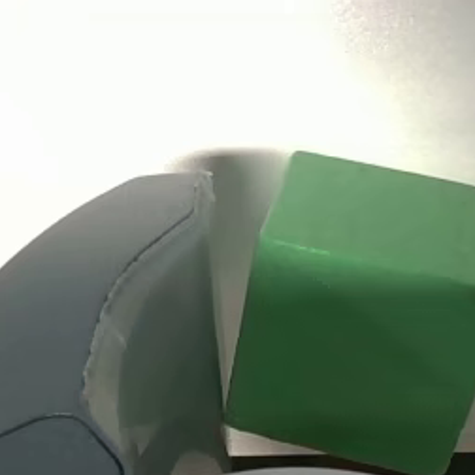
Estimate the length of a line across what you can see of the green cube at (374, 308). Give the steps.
Real span ~ 5.3 cm
Opposite edges: (340, 457), (406, 174)
Apparent span = sqrt((406 - 340)**2 + (457 - 174)**2) = 291 px
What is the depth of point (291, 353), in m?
0.120
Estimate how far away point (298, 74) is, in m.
0.141
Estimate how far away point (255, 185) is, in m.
0.154
